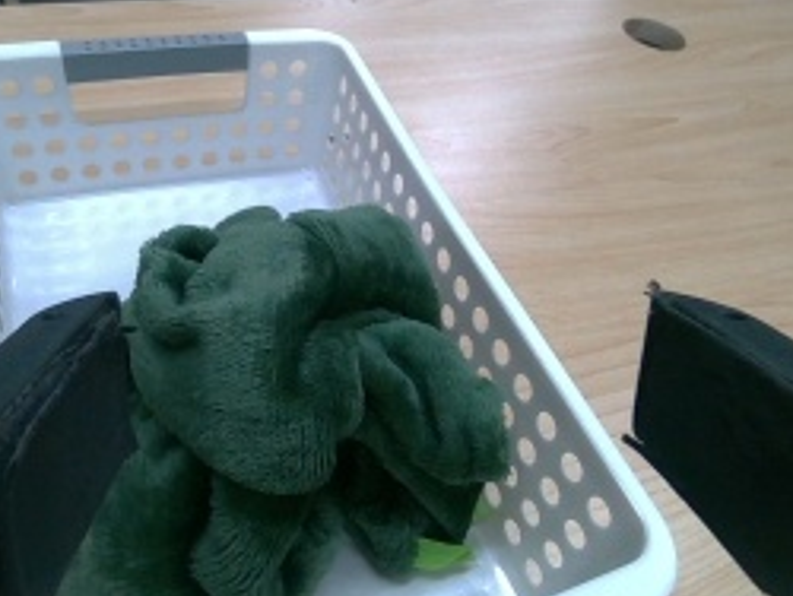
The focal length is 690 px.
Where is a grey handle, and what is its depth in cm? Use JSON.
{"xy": [210, 52], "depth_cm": 29.8}
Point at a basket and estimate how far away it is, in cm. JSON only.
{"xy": [65, 179], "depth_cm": 31.7}
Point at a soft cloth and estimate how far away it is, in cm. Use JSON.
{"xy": [318, 413], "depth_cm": 16.3}
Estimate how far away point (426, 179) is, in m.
0.252
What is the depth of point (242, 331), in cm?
16.7
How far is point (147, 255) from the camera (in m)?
0.205
